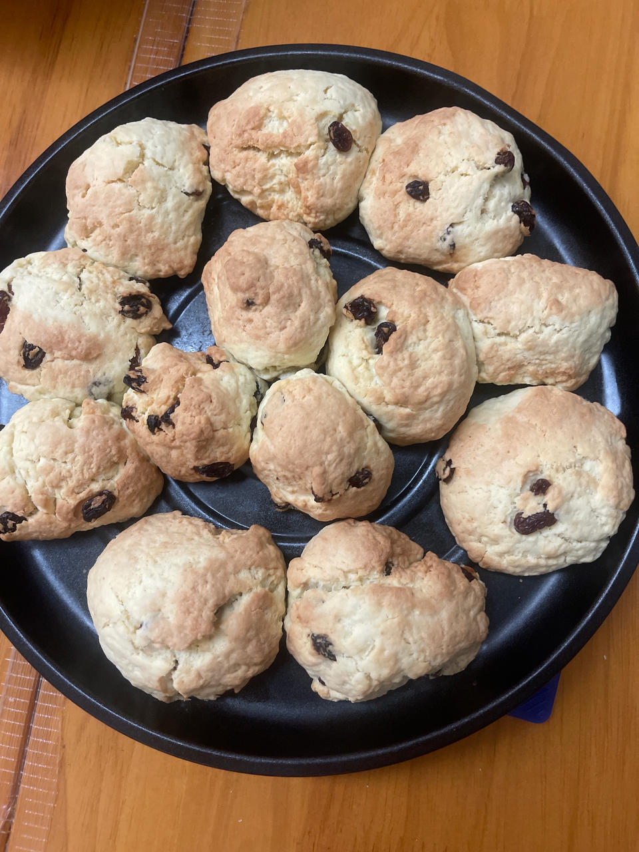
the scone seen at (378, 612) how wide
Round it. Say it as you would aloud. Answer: seven centimetres
